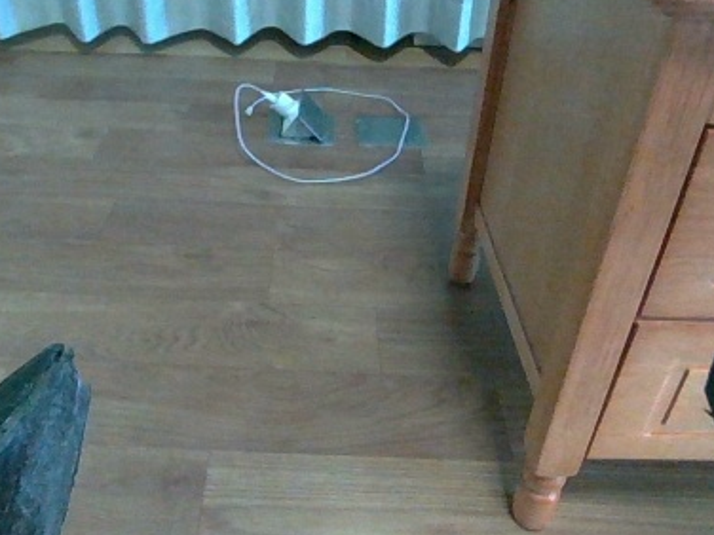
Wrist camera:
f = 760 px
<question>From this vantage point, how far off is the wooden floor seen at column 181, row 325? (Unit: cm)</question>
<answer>90.4 centimetres.</answer>
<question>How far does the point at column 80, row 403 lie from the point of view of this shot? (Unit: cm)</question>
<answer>10.0 centimetres.</answer>
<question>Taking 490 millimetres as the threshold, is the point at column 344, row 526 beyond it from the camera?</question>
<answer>Yes.</answer>
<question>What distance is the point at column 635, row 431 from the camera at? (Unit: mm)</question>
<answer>617 millimetres.</answer>
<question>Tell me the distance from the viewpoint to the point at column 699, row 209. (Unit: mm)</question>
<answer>486 millimetres.</answer>
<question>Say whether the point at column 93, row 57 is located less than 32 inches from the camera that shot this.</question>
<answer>No.</answer>
